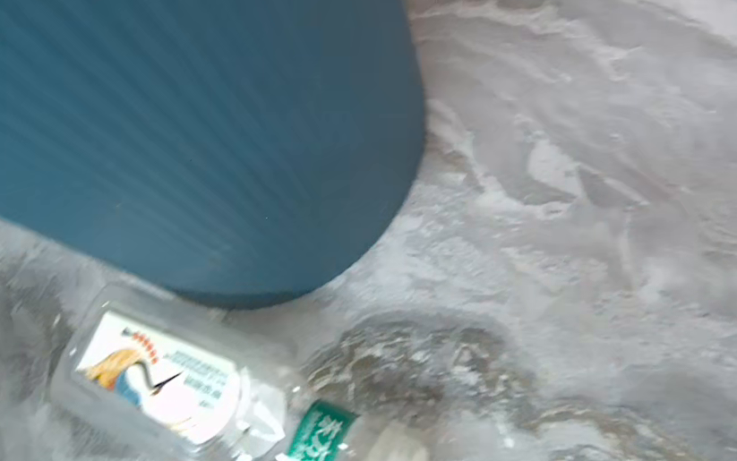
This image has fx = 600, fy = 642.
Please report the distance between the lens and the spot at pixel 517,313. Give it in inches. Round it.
Approximately 11 inches.

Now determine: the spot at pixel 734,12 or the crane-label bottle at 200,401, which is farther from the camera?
That's the spot at pixel 734,12.

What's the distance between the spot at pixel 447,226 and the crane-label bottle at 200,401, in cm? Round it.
Just about 14 centimeters.

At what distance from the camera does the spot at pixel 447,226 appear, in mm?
Its depth is about 305 millimeters.

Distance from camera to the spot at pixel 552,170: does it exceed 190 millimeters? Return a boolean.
true

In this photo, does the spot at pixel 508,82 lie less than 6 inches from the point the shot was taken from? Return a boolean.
false

